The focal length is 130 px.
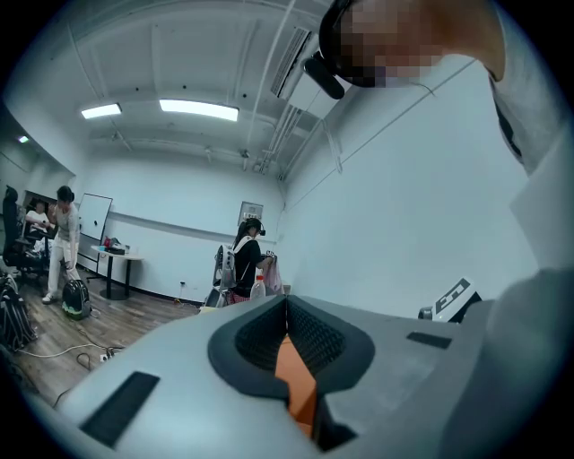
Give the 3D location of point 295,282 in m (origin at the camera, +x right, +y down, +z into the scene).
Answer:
(0.124, 0.778, 1.889)

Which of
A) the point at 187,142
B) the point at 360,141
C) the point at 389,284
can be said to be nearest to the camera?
the point at 389,284

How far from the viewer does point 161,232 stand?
219.7 centimetres

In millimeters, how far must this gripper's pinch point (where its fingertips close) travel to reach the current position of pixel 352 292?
1091

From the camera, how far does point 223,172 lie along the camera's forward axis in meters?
2.728

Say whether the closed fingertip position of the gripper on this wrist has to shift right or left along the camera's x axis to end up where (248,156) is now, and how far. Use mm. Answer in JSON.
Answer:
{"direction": "left", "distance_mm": 713}

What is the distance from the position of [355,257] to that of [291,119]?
218.4 centimetres

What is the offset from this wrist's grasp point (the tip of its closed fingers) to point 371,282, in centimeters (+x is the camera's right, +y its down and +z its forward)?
(58.7, 32.3, 71.6)

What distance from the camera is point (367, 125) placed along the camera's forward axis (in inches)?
42.21

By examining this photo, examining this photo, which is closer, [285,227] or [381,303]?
[381,303]

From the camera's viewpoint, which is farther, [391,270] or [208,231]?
[208,231]

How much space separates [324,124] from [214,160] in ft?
7.990

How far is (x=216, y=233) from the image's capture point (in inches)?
100.78

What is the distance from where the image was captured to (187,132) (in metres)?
2.070

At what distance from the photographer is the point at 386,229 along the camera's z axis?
80.2 centimetres

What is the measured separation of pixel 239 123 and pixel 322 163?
1718 millimetres

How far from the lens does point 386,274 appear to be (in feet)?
2.429

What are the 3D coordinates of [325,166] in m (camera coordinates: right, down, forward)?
(0.512, -0.852, 1.690)

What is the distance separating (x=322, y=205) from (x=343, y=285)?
3.111ft

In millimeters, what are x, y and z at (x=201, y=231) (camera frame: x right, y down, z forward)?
(-1741, 46, 2492)

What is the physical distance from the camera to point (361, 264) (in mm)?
944

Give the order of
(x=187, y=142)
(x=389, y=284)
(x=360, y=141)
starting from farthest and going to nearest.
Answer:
(x=187, y=142)
(x=360, y=141)
(x=389, y=284)

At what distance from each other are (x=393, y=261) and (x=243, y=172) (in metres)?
3.136

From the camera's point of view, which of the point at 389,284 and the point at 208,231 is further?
the point at 208,231

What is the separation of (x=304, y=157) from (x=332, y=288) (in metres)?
2.306

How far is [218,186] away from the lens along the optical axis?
2642 millimetres

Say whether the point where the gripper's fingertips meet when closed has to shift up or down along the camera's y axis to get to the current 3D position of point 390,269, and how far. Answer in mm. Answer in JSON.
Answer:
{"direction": "down", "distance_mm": 200}
